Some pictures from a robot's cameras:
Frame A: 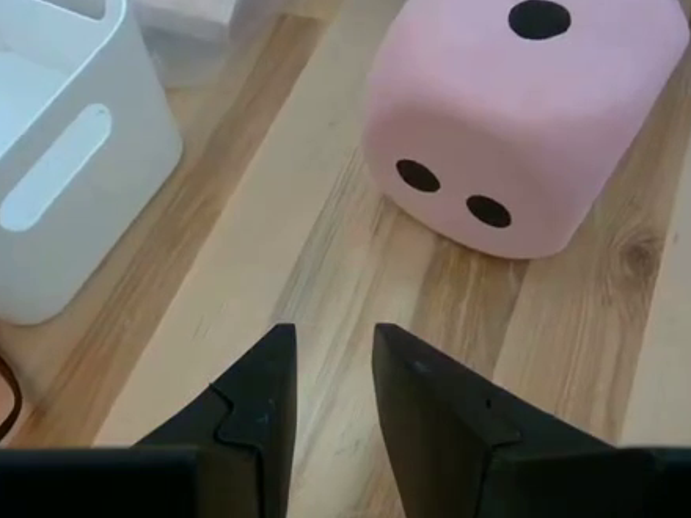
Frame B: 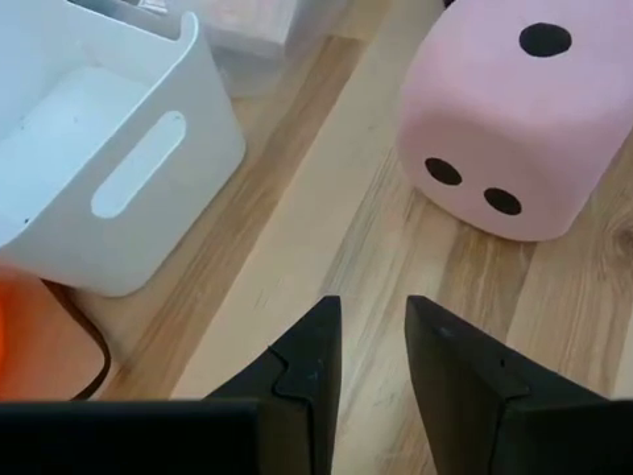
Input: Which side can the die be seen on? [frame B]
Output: Right.
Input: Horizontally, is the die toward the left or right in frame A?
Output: Right.
